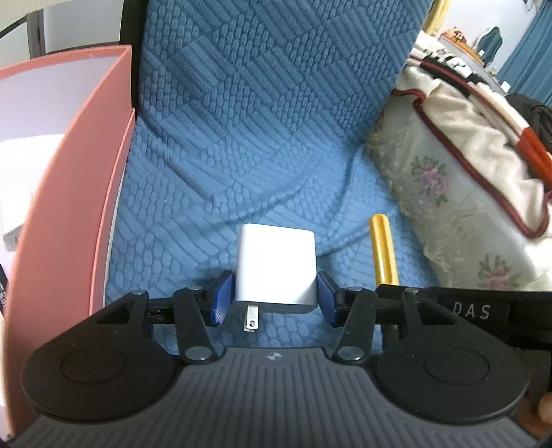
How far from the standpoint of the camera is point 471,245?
256 mm

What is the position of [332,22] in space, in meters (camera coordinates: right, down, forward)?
(0.066, -0.245, 0.264)

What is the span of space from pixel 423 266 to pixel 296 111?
0.889 ft

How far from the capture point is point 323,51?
0.29 m

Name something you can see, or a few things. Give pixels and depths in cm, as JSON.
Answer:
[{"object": "handle", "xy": [383, 250], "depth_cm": 19.8}, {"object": "pink box", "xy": [82, 193], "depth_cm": 14.2}, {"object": "blue quilted cover", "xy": [269, 137], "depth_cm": 34.9}, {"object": "white charger", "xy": [277, 266], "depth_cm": 14.6}]

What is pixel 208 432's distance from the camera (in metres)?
0.04

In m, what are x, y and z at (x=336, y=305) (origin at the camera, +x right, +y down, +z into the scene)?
(0.024, 0.038, 0.107)

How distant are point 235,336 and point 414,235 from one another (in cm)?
27.4

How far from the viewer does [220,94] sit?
0.30m

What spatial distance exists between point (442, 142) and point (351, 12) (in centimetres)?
21.1

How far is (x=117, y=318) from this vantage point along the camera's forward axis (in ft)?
0.25

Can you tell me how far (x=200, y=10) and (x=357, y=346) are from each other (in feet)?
1.06

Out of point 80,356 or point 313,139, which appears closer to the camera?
point 80,356

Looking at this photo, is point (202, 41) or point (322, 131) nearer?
point (202, 41)

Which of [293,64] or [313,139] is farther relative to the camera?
[313,139]

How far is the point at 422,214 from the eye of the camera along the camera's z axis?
1.084 ft

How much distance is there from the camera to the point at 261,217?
274mm

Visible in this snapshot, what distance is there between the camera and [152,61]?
24.2 cm
